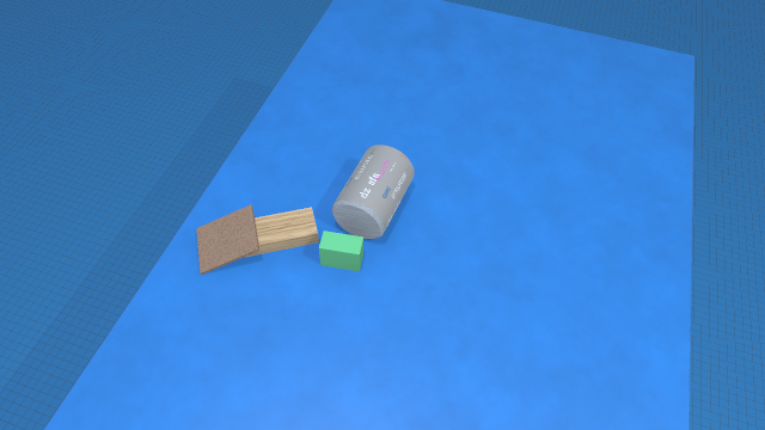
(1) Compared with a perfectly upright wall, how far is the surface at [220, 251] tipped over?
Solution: Roughly 69°
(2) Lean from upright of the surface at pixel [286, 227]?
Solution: Roughly 90°
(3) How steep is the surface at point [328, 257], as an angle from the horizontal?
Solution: Roughly 90°
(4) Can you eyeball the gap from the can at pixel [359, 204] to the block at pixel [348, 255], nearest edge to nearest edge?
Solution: Roughly 1.9 centimeters
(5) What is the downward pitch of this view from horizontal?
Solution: Roughly 54°
